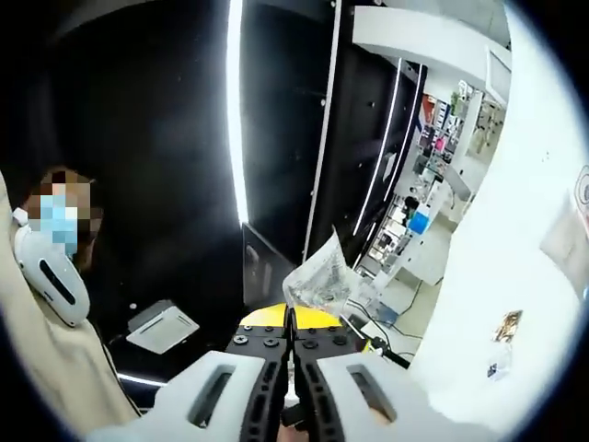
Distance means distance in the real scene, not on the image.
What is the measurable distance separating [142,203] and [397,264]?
12.372ft

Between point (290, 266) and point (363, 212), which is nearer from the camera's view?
point (290, 266)

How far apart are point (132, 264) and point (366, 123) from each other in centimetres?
430.2

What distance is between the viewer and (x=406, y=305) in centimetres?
289.6

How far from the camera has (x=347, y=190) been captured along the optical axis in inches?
155.14

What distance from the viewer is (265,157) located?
7.354ft

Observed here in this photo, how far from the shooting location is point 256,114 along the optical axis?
1847 mm

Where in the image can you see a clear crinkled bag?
[322,276]

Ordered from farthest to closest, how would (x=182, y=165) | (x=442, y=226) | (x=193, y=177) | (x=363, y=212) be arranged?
(x=363, y=212) > (x=442, y=226) > (x=193, y=177) > (x=182, y=165)

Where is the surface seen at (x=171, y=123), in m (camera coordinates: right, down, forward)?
(-1.074, -0.863, 1.322)

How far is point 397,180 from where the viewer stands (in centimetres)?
538.5

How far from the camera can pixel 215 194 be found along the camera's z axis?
203.3 centimetres

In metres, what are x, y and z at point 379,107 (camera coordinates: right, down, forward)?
(1.809, -2.359, 3.234)

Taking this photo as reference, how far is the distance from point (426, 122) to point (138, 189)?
21.377ft

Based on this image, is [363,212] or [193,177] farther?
[363,212]

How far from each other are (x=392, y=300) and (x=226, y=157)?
3.533m

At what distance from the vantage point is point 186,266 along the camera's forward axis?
2149 mm

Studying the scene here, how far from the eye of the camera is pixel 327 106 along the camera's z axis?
2.303 metres
